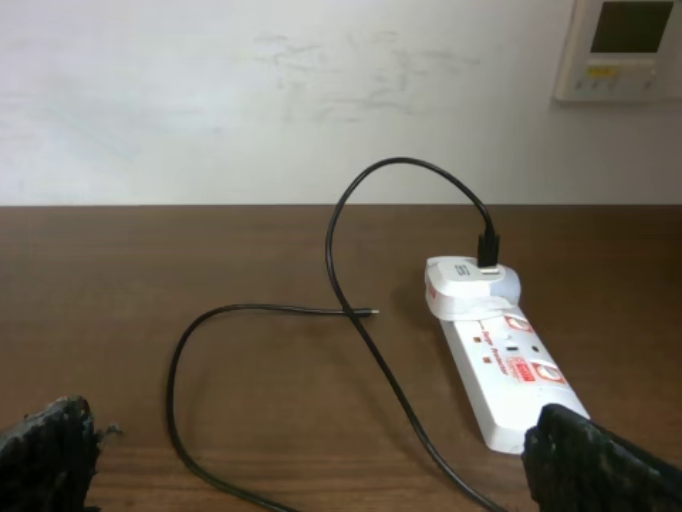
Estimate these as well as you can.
the spot at (394, 91) vs the spot at (189, 467) closest: The spot at (189, 467)
true distance the spot at (189, 467) to the spot at (344, 285): 0.231 meters
measured depth of the spot at (297, 224): 0.578 meters
